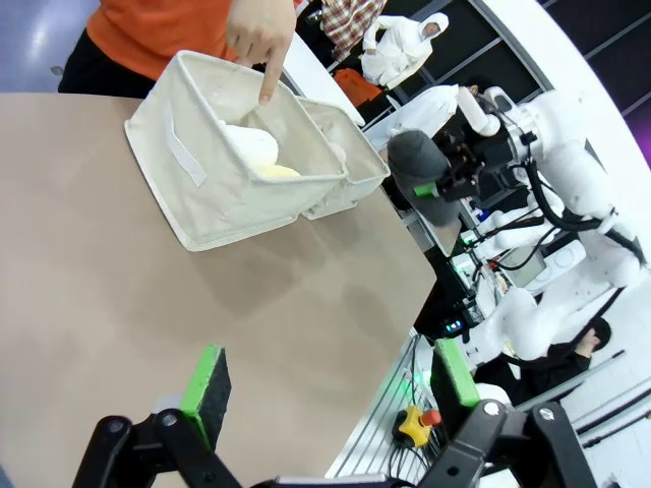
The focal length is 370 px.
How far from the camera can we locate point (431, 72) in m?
3.892

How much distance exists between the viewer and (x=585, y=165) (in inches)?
18.48

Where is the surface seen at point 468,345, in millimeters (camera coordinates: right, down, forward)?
(415, 275, 988)

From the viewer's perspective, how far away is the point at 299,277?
0.582 m

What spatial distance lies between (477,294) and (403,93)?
2986 millimetres

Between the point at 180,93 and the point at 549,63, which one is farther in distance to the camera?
the point at 549,63

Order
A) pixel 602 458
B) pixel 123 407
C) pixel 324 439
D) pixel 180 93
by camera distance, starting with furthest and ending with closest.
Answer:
1. pixel 602 458
2. pixel 324 439
3. pixel 180 93
4. pixel 123 407

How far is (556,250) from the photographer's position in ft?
11.781

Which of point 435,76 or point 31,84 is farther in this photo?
point 435,76

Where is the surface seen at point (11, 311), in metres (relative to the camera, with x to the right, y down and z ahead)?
(-0.261, 0.052, 0.225)

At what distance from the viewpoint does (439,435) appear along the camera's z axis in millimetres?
887

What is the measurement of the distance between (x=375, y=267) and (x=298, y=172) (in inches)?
11.79

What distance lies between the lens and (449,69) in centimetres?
379.2

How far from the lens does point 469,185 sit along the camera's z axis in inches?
21.15

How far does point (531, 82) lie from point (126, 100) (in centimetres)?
422.3

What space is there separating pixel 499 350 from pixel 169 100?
993 millimetres

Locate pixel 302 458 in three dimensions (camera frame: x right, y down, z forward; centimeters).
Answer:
(-2.6, 24.5, 38.7)

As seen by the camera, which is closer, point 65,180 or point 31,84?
point 65,180

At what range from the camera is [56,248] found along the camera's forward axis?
0.289 meters

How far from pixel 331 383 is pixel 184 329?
0.762 feet

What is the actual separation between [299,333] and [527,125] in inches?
18.27

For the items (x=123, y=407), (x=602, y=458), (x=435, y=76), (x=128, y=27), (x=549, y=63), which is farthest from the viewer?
(x=435, y=76)

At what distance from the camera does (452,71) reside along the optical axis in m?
3.776
